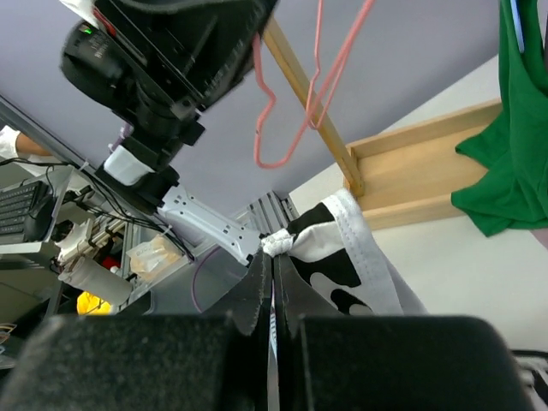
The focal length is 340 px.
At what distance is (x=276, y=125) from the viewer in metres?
0.84

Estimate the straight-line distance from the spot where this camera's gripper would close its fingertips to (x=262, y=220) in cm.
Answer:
76.5

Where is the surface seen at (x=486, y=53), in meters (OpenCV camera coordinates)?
(0.542, -0.404, 0.859)

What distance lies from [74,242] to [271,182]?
3.077ft

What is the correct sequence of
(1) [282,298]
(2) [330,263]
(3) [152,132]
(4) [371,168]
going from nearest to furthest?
(1) [282,298]
(2) [330,263]
(3) [152,132]
(4) [371,168]

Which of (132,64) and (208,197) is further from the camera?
(208,197)

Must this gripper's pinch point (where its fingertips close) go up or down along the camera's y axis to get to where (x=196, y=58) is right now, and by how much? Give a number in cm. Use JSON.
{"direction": "up", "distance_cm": 12.0}

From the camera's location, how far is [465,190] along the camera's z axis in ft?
1.93

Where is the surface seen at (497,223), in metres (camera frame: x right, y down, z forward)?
(0.377, 0.024, 0.568)

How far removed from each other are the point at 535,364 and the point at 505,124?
45.1cm

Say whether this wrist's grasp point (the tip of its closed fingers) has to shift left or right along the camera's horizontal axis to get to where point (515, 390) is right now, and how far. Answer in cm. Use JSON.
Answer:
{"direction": "right", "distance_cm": 2.3}

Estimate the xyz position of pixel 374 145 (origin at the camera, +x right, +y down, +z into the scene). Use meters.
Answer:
(0.235, -0.153, 0.810)

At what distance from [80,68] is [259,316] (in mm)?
314

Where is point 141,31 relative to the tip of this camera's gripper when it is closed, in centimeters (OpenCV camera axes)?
(-9.0, -13.9, 7.4)

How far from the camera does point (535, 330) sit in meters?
0.47

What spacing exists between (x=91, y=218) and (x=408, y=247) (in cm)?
136.3

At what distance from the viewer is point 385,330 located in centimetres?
3.3

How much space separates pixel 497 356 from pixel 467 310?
586 mm

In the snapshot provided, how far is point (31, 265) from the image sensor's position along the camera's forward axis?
101.34 inches

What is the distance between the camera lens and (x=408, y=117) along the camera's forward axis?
855mm

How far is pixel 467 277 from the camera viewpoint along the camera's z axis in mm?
554

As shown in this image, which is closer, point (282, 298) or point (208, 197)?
point (282, 298)

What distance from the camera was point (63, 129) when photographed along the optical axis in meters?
0.71

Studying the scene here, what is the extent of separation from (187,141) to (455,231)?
19.73 inches

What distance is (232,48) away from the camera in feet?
0.67

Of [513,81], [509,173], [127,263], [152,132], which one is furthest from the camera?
[127,263]

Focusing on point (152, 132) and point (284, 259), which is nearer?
point (284, 259)
